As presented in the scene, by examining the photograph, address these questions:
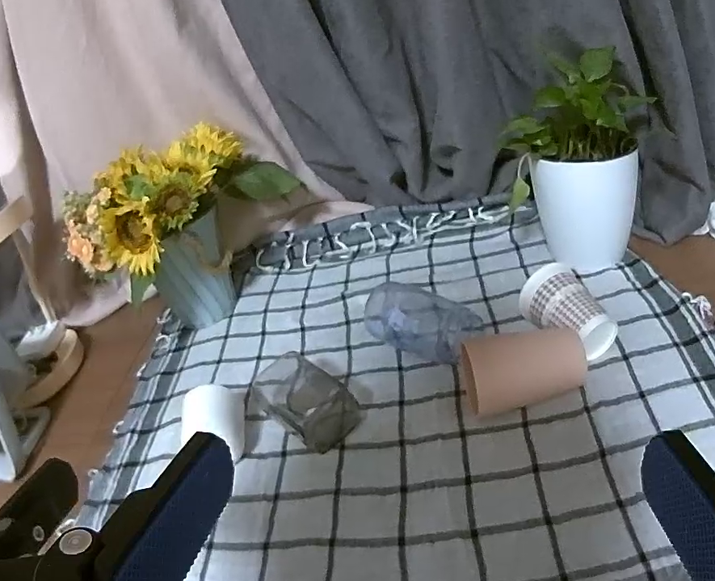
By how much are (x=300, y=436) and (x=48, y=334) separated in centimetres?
56.3

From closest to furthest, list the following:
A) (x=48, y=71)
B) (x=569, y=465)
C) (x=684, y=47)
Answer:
(x=569, y=465) → (x=684, y=47) → (x=48, y=71)

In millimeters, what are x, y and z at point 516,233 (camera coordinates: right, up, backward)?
(235, 85, -708)

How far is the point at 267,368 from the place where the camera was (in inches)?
23.27

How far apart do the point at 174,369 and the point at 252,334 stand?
0.122 metres

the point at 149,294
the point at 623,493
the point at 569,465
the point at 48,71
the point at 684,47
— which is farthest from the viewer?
the point at 149,294

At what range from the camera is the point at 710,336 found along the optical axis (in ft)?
1.373

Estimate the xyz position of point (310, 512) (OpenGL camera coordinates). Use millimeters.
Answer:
(-46, -193, -404)

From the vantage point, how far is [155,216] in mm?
552

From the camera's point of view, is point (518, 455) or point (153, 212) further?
point (153, 212)

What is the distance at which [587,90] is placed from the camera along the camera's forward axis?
463 mm

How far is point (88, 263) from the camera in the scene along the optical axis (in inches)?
21.99

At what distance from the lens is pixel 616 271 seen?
566 millimetres

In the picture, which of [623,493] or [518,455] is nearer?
[623,493]

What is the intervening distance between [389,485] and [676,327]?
0.341 meters

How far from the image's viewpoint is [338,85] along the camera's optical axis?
2.119ft

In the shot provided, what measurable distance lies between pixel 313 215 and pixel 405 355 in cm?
35.7

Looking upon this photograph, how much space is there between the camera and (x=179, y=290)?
68.0cm

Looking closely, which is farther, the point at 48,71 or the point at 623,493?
the point at 48,71

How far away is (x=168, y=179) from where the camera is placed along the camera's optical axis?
0.580 m

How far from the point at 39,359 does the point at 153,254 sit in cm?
35.9

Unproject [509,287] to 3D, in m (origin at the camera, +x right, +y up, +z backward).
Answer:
(0.190, 0.004, -0.605)

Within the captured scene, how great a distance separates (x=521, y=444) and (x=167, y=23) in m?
0.694
